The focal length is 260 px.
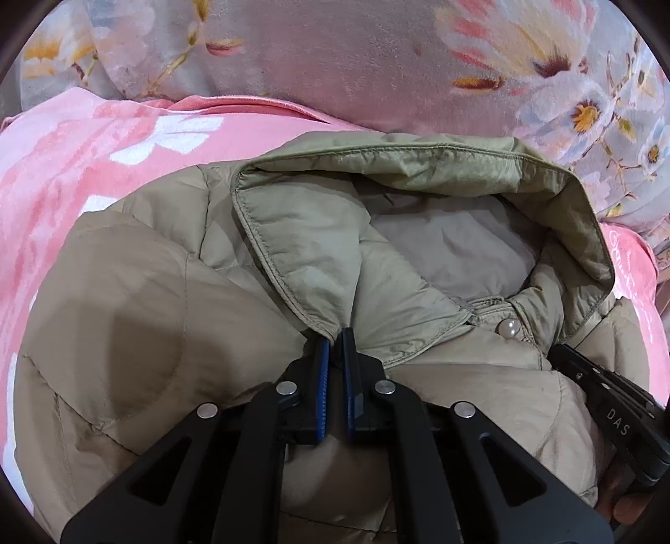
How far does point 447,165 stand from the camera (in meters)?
0.11

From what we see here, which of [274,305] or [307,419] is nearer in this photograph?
[307,419]

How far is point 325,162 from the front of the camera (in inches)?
4.36

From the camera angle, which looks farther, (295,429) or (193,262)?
(193,262)

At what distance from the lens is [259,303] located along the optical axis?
108 millimetres

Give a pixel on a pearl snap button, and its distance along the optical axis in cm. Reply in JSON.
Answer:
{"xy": [509, 327], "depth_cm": 13.0}

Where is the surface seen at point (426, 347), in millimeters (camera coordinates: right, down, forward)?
(46, 38, 120)

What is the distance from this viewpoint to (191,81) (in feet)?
0.68

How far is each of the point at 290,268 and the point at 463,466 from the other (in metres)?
0.10

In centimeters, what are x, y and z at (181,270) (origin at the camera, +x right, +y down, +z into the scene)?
(-6.7, 0.0, 10.0)

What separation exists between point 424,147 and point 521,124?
251 millimetres

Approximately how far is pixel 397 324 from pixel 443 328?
0.03 m

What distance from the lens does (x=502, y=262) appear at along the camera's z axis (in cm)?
14.9

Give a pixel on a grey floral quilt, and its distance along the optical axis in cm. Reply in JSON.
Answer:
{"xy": [356, 63], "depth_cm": 19.1}

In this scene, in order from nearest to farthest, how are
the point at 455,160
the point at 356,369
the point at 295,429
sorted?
1. the point at 295,429
2. the point at 356,369
3. the point at 455,160

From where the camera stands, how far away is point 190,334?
8.7 cm

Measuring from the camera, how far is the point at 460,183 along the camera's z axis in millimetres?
121

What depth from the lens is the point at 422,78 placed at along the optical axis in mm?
194

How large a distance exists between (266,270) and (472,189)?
0.12 m

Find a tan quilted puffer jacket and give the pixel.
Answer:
(138, 335)
